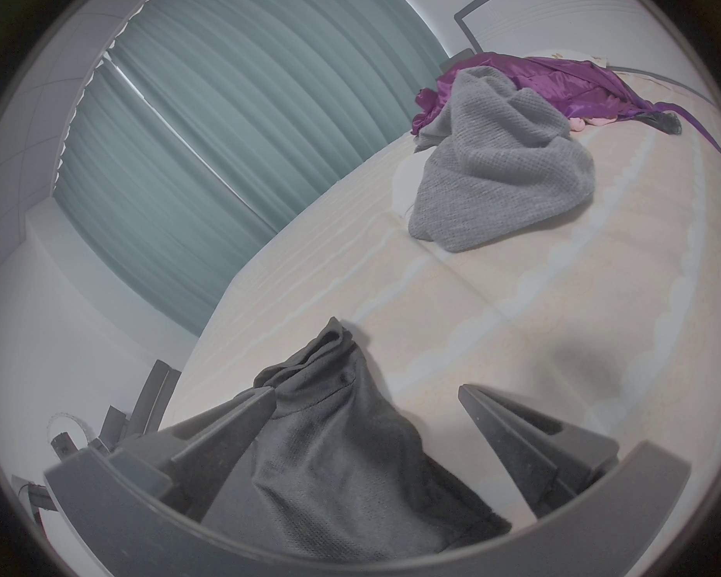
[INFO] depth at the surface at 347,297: 20.3 cm
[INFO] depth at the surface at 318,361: 12.8 cm
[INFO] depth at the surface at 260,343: 27.1 cm
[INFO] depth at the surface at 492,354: 9.0 cm
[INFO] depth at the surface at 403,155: 48.8 cm
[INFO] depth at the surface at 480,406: 6.7 cm
